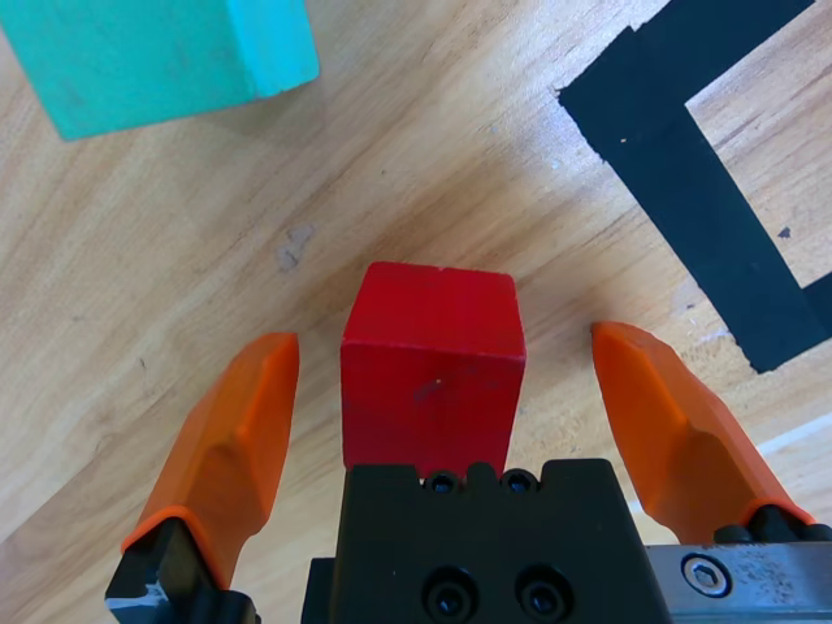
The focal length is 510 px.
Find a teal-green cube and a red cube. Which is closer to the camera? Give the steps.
Teal-green cube: pixel (156, 51), depth: about 8.1 cm
Red cube: pixel (432, 358), depth: about 10.6 cm
Depths: 8.1 < 10.6
Closer to the camera: teal-green cube
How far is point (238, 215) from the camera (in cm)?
13.9
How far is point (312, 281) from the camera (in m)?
0.148
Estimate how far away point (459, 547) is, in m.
0.064
